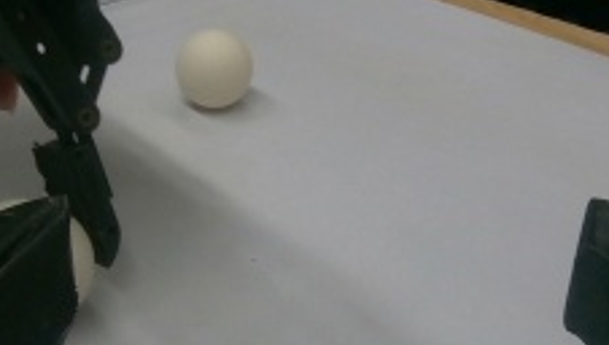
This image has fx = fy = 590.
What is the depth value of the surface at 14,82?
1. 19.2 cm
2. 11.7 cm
1. 19.2 cm
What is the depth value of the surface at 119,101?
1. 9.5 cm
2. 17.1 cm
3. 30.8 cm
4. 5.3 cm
3. 30.8 cm
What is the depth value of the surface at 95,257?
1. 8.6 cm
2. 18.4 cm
2. 18.4 cm
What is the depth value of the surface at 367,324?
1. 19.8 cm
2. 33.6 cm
1. 19.8 cm
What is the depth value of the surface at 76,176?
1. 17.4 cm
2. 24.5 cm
1. 17.4 cm
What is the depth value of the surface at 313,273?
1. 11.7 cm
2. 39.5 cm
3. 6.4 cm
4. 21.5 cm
4. 21.5 cm
